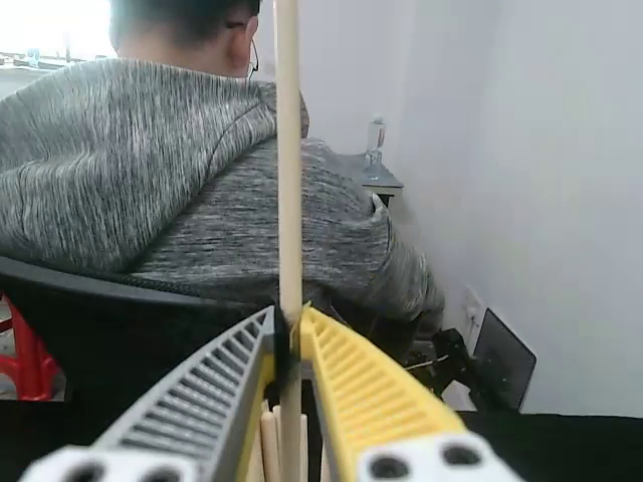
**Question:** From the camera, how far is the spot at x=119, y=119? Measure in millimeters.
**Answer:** 436mm

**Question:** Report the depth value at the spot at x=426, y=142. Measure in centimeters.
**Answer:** 184.0cm

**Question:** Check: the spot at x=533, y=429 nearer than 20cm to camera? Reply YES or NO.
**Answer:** NO

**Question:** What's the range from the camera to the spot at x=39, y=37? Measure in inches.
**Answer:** 75.8in

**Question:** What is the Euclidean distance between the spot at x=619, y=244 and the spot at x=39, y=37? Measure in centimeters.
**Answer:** 221.4cm

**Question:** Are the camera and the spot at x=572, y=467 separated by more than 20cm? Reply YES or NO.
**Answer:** YES

